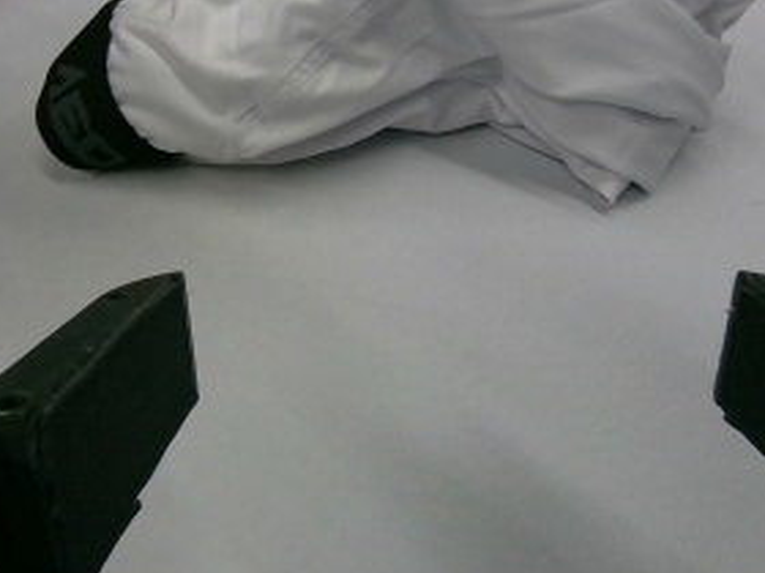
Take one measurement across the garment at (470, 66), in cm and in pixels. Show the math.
True size ≈ 22.2 cm
Edge pixels: (53, 66), (722, 66)
Size in the image = 722 - 53 = 669 px
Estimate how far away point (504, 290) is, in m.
0.174
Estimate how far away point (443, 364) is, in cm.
15.6
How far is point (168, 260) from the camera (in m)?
0.184
